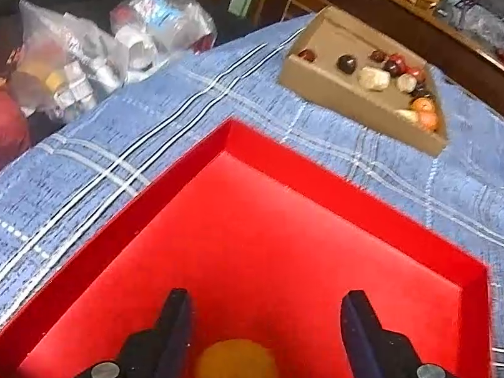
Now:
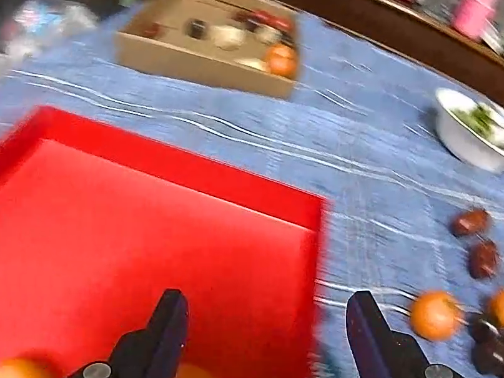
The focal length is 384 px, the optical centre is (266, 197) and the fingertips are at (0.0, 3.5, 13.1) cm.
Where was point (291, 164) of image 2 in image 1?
[441, 222]
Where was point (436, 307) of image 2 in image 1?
out of view
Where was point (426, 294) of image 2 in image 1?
out of view
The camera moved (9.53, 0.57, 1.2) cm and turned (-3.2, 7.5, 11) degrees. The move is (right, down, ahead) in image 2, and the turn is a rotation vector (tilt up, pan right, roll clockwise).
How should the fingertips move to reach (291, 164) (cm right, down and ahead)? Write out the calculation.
In image 1: (441, 222)
Lens distortion: too large to triangulate
Estimated depth ≈ 33.9 cm
Right of the camera = (x − centre x) × depth / focal length = (291 − 266) × 33.9 / 384 = 2.2 cm
Down from the camera = (y − centre y) × depth / focal length = (164 − 197) × 33.9 / 384 = -2.9 cm
From the fingertips = (right, down, depth) − fingertips = (2.2, -2.9, 33.9) − (0.0, 3.5, 13.1) = (2.2, -6.4, 20.8) cm
Between the fingers? no
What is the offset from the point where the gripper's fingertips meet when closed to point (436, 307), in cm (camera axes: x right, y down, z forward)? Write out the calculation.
In image 1: out of view, so can't triangulate
Estimated depth ≈ 23.0 cm
Right of the camera ≈ 11.3 cm
Down from the camera ≈ 7.3 cm
From the fingertips = (right, down, depth) − fingertips = (11.3, 7.3, 23.0) − (0.0, 3.5, 13.1) = (11.3, 3.8, 9.9) cm
Between the fingers? no
